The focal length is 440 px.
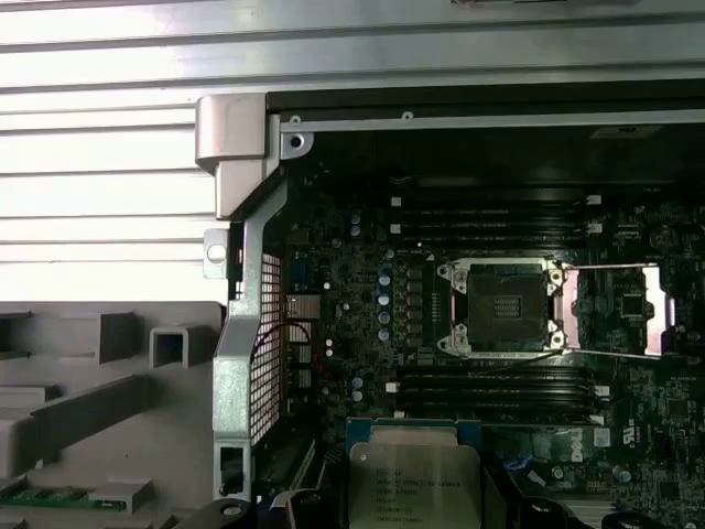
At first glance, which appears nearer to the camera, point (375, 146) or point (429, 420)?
point (429, 420)

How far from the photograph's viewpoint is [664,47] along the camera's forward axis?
13.67 inches

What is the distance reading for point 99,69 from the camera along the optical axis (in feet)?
1.260

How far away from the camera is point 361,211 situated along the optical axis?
0.334 m

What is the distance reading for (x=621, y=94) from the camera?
18.0cm

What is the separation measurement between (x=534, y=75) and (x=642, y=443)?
294 millimetres

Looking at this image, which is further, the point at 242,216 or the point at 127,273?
the point at 127,273

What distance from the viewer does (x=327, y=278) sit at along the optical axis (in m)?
0.335

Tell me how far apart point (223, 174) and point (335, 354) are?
0.177 metres

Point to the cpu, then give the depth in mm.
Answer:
[412, 481], 132 mm

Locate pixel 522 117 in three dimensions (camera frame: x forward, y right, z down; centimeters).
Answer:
(18.5, 7.2, -6.5)

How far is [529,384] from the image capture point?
319 mm

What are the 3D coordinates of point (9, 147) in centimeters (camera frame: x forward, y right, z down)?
(38.9, -31.1, -11.1)

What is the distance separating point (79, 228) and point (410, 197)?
28.8 centimetres

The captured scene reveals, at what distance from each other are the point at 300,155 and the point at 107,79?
0.971 ft

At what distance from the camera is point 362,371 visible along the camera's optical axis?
329 millimetres

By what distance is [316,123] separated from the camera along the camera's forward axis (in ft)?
0.631

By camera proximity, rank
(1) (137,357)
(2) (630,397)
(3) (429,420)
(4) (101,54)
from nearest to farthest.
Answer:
(3) (429,420), (2) (630,397), (1) (137,357), (4) (101,54)
